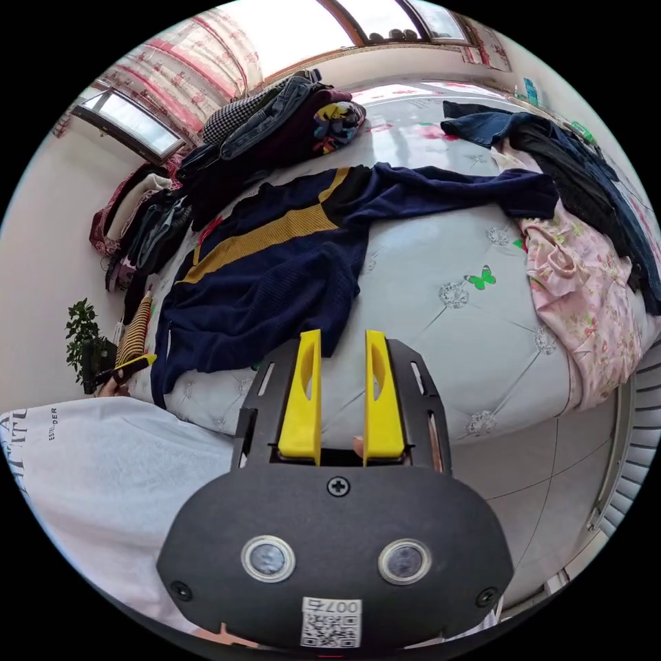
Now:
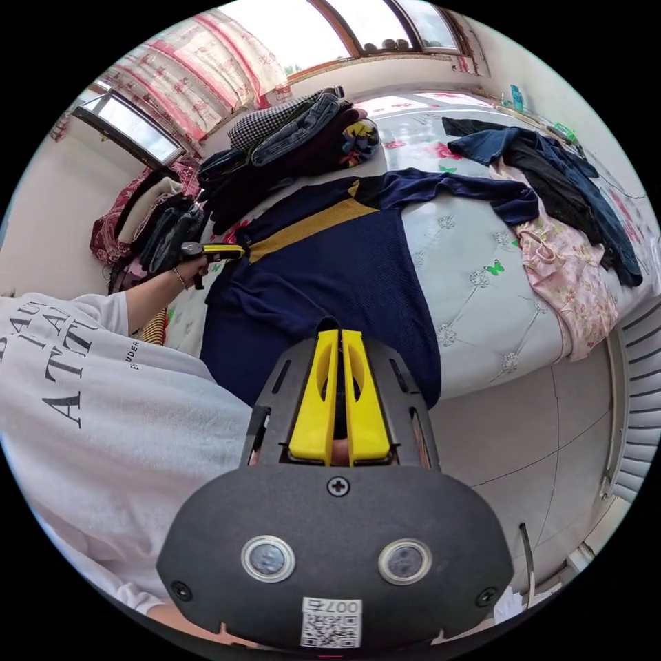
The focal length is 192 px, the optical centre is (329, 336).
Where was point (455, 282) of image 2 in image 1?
[415, 298]
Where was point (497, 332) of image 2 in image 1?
[468, 379]
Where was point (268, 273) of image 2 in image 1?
[220, 277]
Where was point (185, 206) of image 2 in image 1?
[168, 202]
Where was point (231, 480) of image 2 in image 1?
on the gripper
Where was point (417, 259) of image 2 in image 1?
[369, 264]
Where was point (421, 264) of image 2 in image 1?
[372, 270]
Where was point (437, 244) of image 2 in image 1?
[401, 242]
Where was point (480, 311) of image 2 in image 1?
[446, 345]
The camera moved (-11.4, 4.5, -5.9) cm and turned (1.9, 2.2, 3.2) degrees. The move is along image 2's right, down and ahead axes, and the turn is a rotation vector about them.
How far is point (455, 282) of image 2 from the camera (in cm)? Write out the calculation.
In image 1: (415, 298)
Lens distortion: too large to triangulate
Depth by eye ≈ 25.8 cm
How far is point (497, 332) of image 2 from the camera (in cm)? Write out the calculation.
In image 1: (468, 379)
Lens distortion: too large to triangulate
Depth by eye ≈ 21.4 cm
